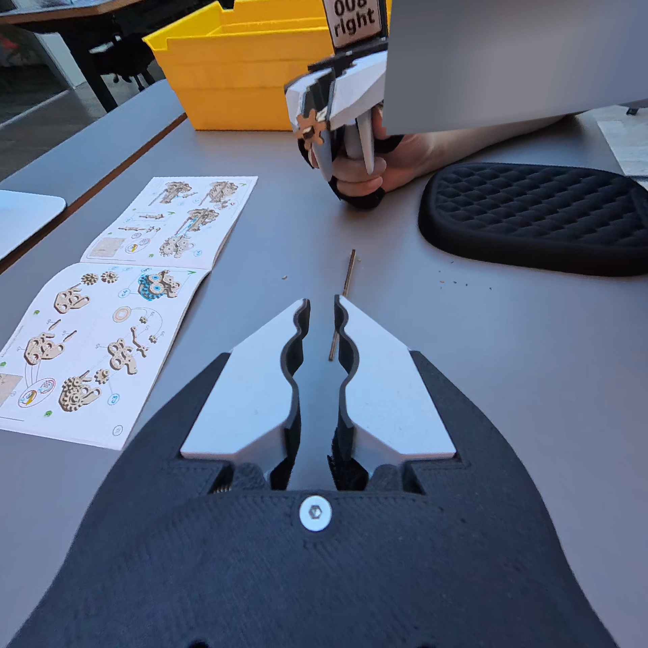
Q1. please estimate depth for pixel (283, 172)
Answer in millimeters. Answer in a sentence.
A1. Looking through the camera, pixel (283, 172) is about 331mm away.

Q2. How far away does pixel (124, 363) sit from the point where this was shot, in millimeters? Answer in a sentence.
A2. As far as I can tell, pixel (124, 363) is 200mm from the camera.

Q3. How far away from the viewer does pixel (91, 414) sit, in millimeters? Answer in a sentence.
A3. From where the picture was taken, pixel (91, 414) is about 182mm away.

